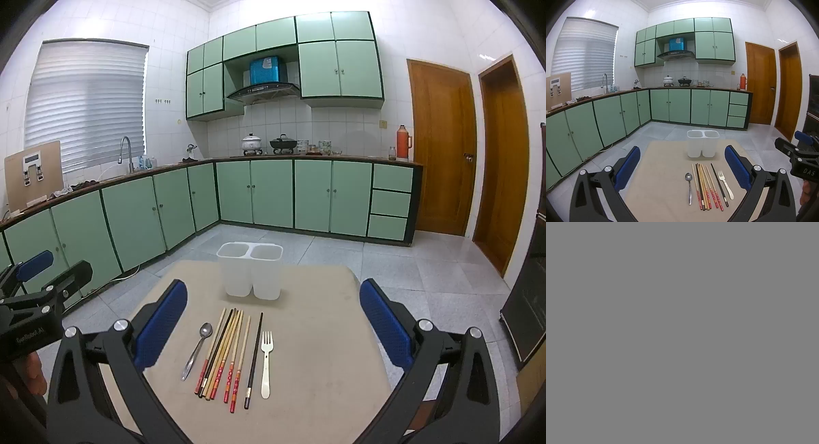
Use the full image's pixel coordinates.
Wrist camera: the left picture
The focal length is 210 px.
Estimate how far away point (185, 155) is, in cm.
244.8
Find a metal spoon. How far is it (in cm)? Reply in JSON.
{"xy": [197, 349], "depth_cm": 34.6}
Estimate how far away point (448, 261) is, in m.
1.396
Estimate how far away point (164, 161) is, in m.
2.174
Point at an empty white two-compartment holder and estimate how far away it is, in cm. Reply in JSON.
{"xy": [251, 269], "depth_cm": 47.2}
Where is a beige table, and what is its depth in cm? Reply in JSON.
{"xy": [307, 375], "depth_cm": 28.9}
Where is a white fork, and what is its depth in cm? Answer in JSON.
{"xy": [266, 361], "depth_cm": 32.3}
